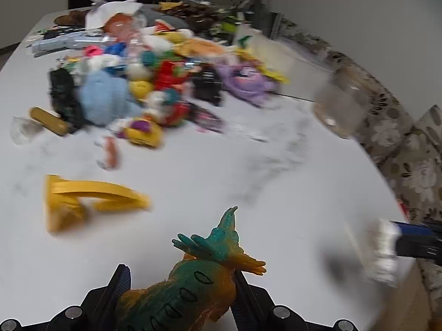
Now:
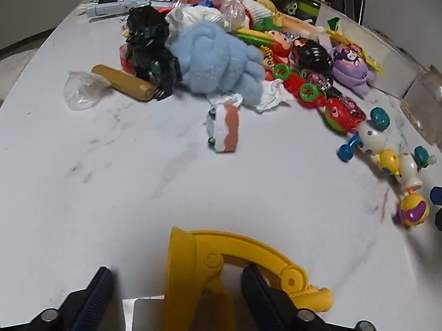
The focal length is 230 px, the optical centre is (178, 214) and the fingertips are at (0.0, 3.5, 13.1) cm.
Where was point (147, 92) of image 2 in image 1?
[65, 129]
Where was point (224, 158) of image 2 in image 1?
[115, 173]
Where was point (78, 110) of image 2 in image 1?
[19, 144]
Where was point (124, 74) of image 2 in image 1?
[52, 115]
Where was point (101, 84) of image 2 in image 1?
[35, 124]
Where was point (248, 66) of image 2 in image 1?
[130, 97]
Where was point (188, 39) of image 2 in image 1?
[88, 87]
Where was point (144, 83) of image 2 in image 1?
[62, 123]
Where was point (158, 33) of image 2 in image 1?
[66, 89]
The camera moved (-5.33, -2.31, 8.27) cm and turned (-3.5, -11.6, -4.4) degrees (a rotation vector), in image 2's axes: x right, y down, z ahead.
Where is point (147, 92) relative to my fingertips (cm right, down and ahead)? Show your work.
Same point in image 1: (65, 129)
Lens distortion: too large to triangulate
Estimated depth: about 17.7 cm
Right of the camera: about -2.7 cm
Down from the camera: about -10.5 cm
From the fingertips = (right, down, depth) - fingertips = (-2.7, -10.5, 17.7) - (0.0, 3.5, 13.1) = (-2.7, -14.0, 4.6) cm
Between the fingers? no
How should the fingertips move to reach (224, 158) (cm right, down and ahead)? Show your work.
Same point in image 1: (115, 173)
Lens distortion: too large to triangulate
Estimated depth: about 15.8 cm
Right of the camera: about 3.3 cm
Down from the camera: about -4.0 cm
From the fingertips = (right, down, depth) - fingertips = (3.3, -4.0, 15.8) - (0.0, 3.5, 13.1) = (3.3, -7.5, 2.7) cm
Between the fingers? no
